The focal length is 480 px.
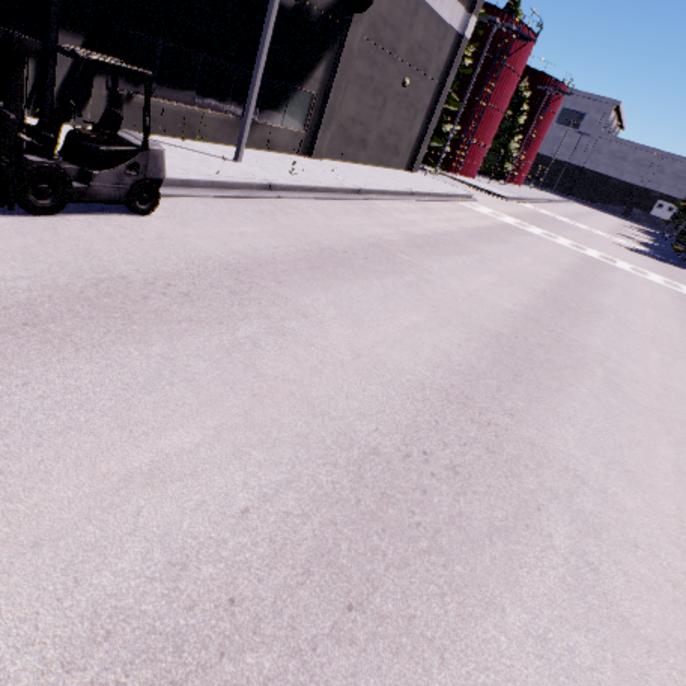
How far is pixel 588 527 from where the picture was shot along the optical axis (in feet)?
15.2

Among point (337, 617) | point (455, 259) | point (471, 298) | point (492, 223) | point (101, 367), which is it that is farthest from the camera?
point (492, 223)

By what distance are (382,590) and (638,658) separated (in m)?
1.86

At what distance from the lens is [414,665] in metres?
2.90

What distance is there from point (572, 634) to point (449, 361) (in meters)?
3.79

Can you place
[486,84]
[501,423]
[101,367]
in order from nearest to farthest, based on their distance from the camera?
[101,367] < [501,423] < [486,84]

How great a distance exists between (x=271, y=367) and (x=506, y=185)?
5507cm

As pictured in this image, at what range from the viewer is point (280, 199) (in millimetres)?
12501

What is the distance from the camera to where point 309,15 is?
1605 centimetres

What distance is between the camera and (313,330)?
6302 mm

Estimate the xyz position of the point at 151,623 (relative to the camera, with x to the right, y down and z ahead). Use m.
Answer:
(-1.02, 1.49, 2.55)

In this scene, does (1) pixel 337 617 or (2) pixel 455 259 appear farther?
(2) pixel 455 259

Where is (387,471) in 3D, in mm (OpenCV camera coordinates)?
(377, 1125, 4323)

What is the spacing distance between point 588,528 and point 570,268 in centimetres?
1490

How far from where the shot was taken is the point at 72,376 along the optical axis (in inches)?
156

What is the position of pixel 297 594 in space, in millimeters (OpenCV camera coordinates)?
(-291, 1541, 3002)

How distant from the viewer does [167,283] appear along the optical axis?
6058 mm

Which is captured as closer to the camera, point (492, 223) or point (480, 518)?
point (480, 518)

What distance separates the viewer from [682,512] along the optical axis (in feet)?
17.9

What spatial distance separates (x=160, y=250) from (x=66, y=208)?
1.76 meters

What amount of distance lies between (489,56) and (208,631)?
147ft

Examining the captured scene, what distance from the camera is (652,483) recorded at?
578 cm

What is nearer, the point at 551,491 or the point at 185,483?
the point at 185,483
